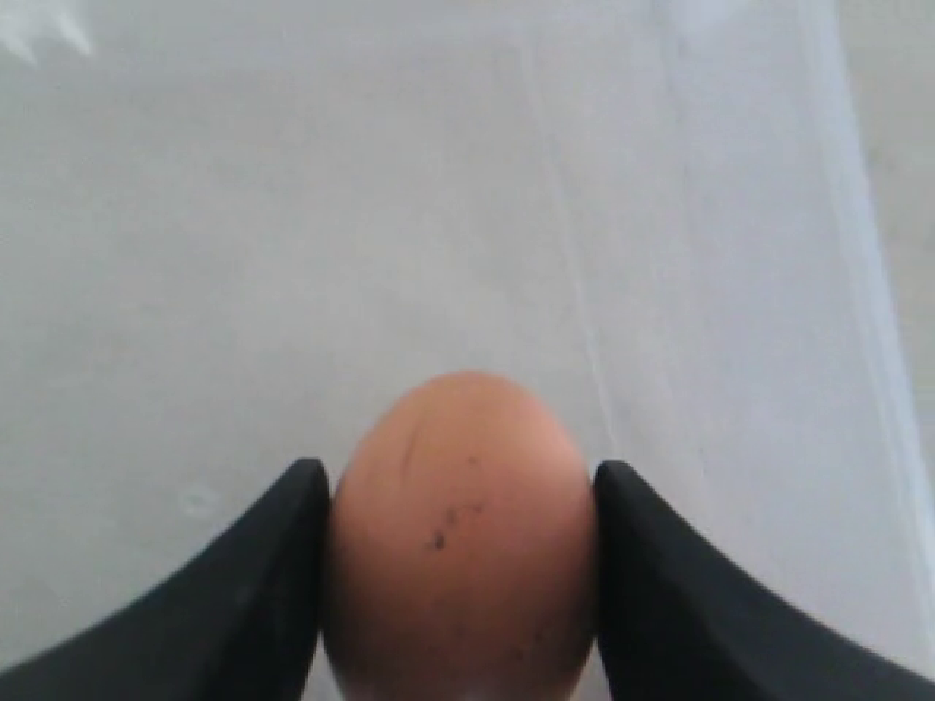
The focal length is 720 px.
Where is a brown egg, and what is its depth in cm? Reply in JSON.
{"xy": [462, 532], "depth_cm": 8.5}
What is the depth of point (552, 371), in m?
0.207
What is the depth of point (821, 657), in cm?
6.7
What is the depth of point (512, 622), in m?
0.085
